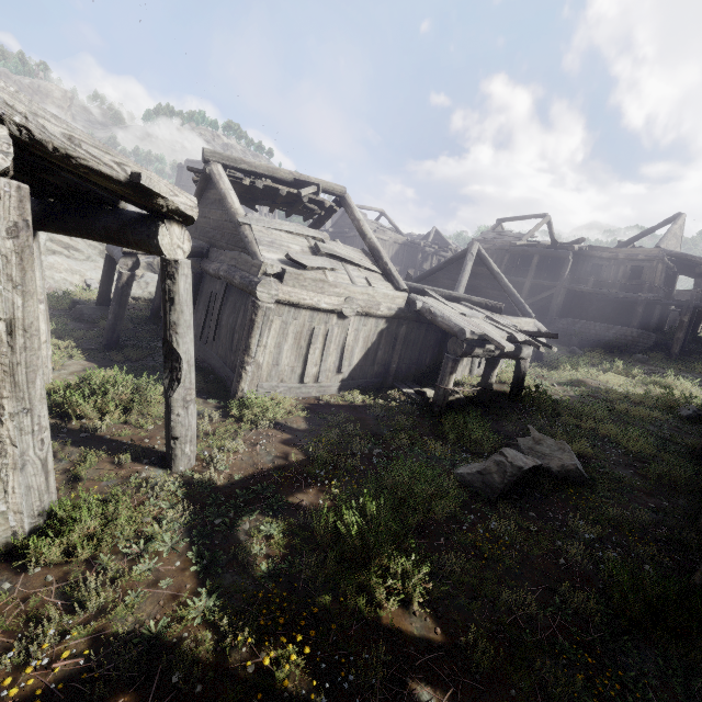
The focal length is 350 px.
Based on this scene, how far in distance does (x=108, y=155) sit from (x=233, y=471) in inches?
189

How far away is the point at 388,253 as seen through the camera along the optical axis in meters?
37.8

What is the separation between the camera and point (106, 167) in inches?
156

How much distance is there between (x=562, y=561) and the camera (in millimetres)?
5223

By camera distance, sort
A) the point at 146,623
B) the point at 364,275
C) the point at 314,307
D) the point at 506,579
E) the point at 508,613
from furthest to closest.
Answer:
the point at 364,275
the point at 314,307
the point at 506,579
the point at 508,613
the point at 146,623

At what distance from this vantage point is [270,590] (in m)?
4.01

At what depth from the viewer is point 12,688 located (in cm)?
272

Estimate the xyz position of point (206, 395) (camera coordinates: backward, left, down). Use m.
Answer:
(-8.79, 3.61, 1.11)

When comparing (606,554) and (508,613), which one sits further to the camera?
(606,554)

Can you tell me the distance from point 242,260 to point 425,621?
27.2 ft

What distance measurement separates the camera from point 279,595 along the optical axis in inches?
153

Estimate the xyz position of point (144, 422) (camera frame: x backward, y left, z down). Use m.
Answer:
(-6.88, 4.05, 1.41)

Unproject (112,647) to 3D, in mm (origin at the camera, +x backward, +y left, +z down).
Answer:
(-3180, 2161, 2688)

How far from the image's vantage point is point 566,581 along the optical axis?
4555 mm

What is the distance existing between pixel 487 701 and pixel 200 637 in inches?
110

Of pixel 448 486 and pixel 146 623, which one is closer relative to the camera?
pixel 146 623

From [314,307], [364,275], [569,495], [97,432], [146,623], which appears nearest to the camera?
[146,623]

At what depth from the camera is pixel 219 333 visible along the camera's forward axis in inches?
382

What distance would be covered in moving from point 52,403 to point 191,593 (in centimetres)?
552

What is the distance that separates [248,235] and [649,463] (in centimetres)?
1183

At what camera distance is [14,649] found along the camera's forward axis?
9.89ft

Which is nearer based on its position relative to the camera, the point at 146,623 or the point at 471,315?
the point at 146,623

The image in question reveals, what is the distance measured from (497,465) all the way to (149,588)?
5.82 m
